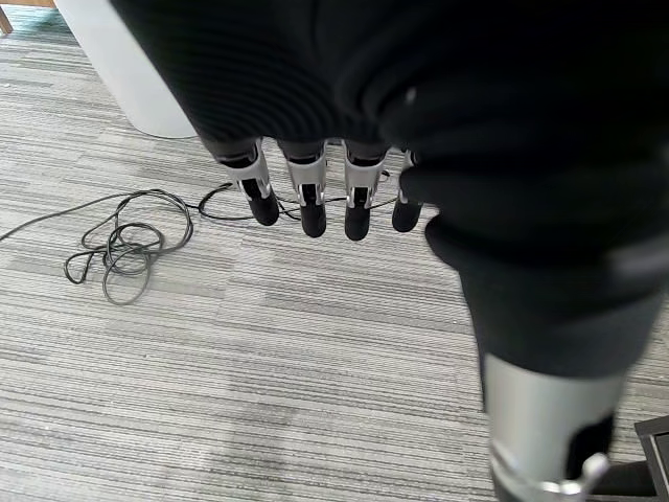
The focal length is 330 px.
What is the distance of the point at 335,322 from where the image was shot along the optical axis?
2.050 feet

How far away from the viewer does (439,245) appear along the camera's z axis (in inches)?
2.80

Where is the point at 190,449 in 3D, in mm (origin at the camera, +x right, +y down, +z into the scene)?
(-230, 272, 496)

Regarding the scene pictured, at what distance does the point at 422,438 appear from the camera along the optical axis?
53.6cm

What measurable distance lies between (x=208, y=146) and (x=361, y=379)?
0.53m

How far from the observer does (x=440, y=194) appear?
0.07 metres

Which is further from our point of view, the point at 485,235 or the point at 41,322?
the point at 41,322

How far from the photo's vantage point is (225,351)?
0.58m

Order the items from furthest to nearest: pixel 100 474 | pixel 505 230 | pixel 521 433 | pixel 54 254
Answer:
pixel 54 254
pixel 100 474
pixel 521 433
pixel 505 230

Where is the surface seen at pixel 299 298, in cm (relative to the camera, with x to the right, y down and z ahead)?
(-8.5, 5.8, 64.5)

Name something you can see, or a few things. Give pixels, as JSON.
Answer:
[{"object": "floor", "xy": [209, 398]}]

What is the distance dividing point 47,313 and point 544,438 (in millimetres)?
788

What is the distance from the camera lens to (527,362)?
2.47 inches

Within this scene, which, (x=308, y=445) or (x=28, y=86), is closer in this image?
(x=308, y=445)

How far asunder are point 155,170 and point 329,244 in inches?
18.79

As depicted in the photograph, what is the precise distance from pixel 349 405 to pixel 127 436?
1.127 ft

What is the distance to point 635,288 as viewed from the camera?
0.05m

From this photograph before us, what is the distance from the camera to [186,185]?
2.582ft
